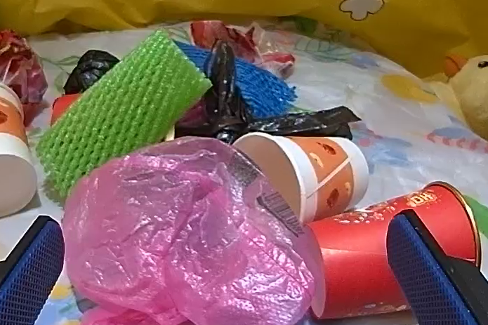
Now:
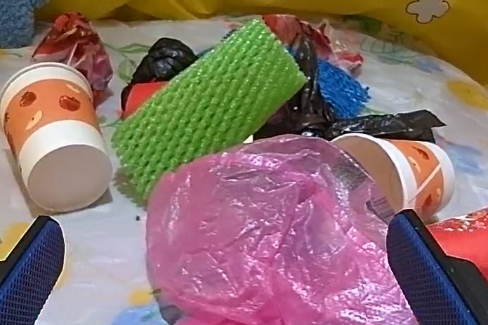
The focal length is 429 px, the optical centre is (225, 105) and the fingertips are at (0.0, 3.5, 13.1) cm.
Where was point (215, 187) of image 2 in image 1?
[116, 188]
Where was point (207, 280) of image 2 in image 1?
[107, 272]
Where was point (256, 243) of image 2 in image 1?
[150, 238]
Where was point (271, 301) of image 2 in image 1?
[164, 291]
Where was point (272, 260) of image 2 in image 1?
[165, 253]
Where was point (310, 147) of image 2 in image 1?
[207, 148]
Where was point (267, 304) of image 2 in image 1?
[160, 293]
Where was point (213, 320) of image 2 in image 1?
[116, 309]
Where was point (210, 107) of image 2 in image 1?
[119, 114]
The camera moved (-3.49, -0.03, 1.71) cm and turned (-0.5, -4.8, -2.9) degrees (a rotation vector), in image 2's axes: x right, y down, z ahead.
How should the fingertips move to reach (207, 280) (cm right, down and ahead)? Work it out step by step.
Match in image 1: (107, 272)
Lens distortion: too large to triangulate
Estimated depth ≈ 16.7 cm
Right of the camera ≈ -0.7 cm
Down from the camera ≈ 7.2 cm
Offset = (right, down, depth) - fingertips = (-0.7, 7.2, 16.7) - (0.0, 3.5, 13.1) = (-0.7, 3.7, 3.6) cm
If I closed now, would that point be between the fingertips? no
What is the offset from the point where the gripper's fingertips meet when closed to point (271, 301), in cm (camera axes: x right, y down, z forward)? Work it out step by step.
Match in image 1: (164, 291)
Lens distortion: too large to triangulate
Estimated depth ≈ 16.0 cm
Right of the camera ≈ 1.9 cm
Down from the camera ≈ 7.9 cm
Offset = (right, down, depth) - fingertips = (1.9, 7.9, 16.0) - (0.0, 3.5, 13.1) = (1.9, 4.4, 2.9) cm
If I closed now, would that point be between the fingertips? no
